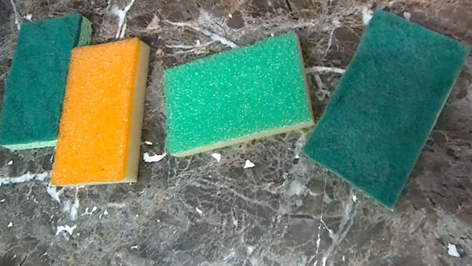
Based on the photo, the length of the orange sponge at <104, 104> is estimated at 4.5 inches.
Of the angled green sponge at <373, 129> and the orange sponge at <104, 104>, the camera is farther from the orange sponge.
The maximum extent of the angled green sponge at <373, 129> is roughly 4.5 inches.
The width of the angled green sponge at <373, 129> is 2.6 inches.
